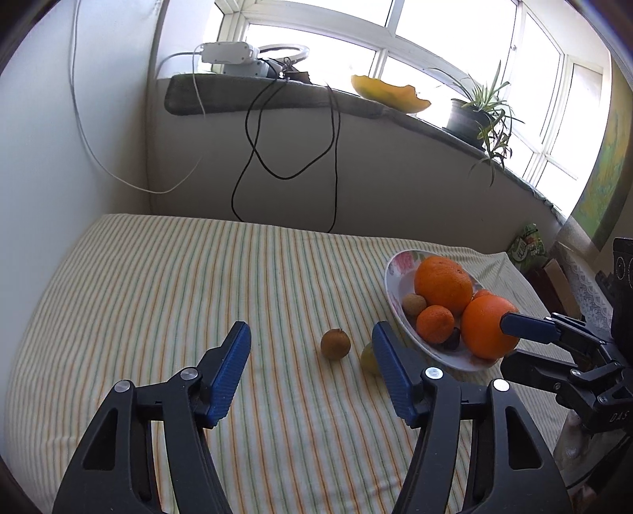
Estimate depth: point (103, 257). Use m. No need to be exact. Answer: The depth is 0.21 m.
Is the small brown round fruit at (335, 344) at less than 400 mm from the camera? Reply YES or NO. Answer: YES
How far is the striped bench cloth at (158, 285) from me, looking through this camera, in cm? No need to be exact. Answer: That's 21 cm.
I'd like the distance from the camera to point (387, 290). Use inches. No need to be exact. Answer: It's 9 in away.
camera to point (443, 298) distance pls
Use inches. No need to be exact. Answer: Estimated at 9 in.
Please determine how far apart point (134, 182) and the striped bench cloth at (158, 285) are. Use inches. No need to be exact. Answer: Somewhere around 12 in.
